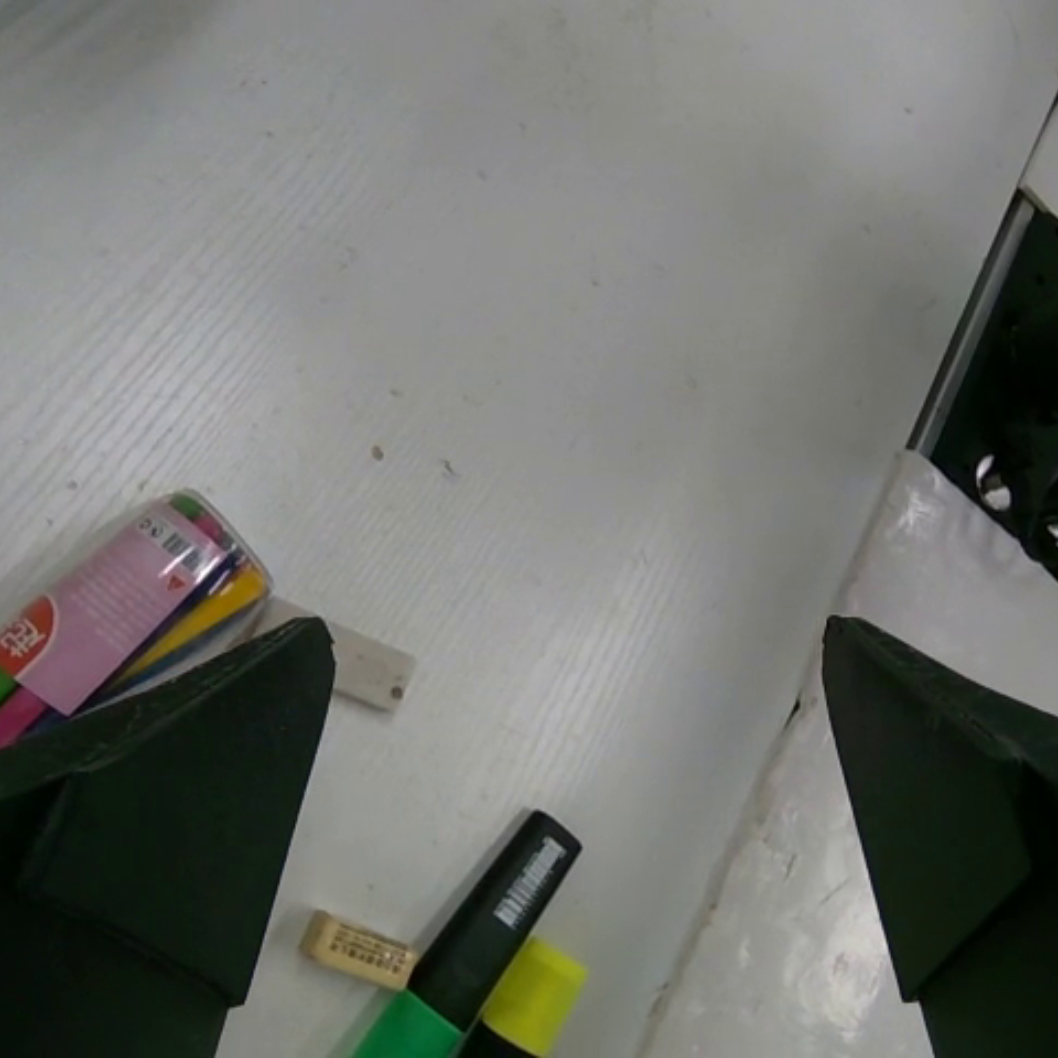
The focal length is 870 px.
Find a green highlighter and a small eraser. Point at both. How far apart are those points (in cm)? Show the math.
Green highlighter: pixel (470, 937), depth ~ 29.2 cm
Small eraser: pixel (360, 951), depth ~ 26.9 cm
Offset in the image plane ~ 3.2 cm
Depth offset = 29.2 - 26.9 = 2.3 cm
Distance = sqrt(offset in the image plane**2 + depth offset**2) = sqrt(3.2**2 + 2.3**2) = 3.9 cm
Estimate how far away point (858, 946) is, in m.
0.371
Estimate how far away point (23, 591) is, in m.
0.263
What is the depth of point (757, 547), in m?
0.384
